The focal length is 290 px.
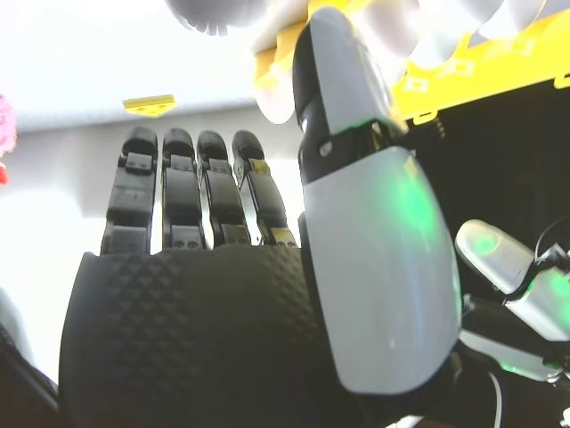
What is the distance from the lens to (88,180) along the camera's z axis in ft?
1.204

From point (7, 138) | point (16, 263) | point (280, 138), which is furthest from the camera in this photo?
point (280, 138)

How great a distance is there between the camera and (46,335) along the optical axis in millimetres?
365

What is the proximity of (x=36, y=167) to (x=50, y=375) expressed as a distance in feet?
0.919

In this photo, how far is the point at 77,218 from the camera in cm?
37.2

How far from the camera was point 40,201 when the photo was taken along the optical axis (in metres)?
0.338

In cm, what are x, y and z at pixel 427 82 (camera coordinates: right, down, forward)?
(13.3, -13.9, 26.2)

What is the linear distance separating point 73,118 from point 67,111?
0.027 metres

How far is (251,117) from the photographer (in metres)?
0.446

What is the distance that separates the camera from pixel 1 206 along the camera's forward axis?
1.037ft

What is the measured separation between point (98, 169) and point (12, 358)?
0.323 meters

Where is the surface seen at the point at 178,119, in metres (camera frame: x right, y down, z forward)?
(-0.157, -0.159, 0.408)

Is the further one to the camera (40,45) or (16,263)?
(16,263)

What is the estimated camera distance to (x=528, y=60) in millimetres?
200

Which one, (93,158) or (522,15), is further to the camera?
(93,158)

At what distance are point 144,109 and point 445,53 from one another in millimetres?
292

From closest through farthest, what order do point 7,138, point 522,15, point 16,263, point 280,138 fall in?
1. point 522,15
2. point 7,138
3. point 16,263
4. point 280,138

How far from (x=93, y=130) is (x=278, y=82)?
10.41 inches

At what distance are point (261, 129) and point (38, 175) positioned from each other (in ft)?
0.999

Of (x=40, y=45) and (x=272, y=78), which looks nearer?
(x=40, y=45)

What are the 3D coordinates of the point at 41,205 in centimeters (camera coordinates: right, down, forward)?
(-30.6, -3.0, 34.0)

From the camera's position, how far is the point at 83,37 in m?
0.166

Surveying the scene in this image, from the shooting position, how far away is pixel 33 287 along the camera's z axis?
35.4cm
